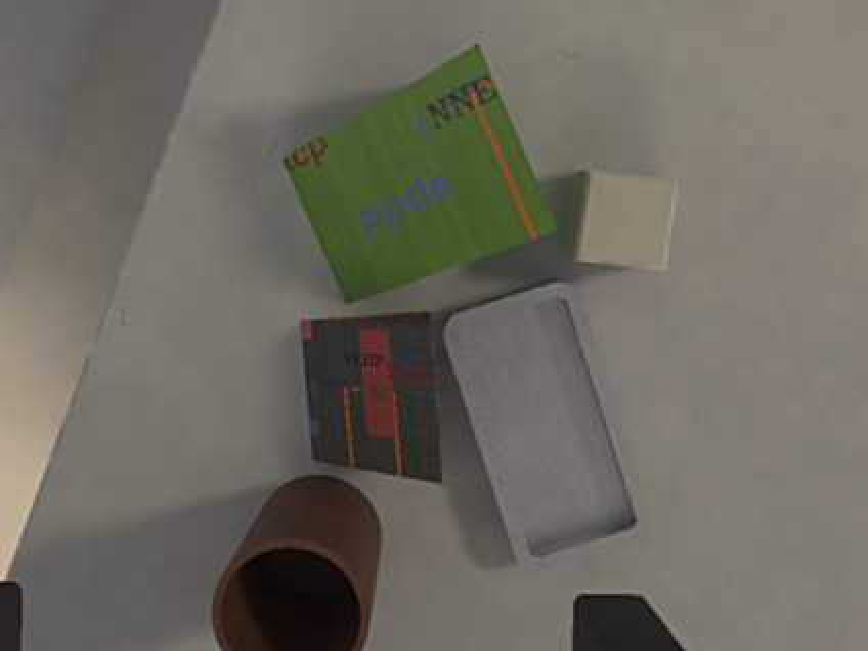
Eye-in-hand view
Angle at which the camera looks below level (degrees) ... 83
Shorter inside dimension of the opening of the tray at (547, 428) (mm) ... 40
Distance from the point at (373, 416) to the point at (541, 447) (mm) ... 64
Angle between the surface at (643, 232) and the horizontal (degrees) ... 0
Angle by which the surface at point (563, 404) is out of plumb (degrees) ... 90
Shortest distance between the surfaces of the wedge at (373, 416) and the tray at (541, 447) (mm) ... 4
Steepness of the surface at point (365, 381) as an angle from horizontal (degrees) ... 42
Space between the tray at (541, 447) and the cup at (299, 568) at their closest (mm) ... 44
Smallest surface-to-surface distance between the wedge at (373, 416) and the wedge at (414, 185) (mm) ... 4
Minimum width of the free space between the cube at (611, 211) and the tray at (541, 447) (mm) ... 9
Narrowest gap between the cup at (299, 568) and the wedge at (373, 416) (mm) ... 5
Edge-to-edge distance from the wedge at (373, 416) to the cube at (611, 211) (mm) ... 52
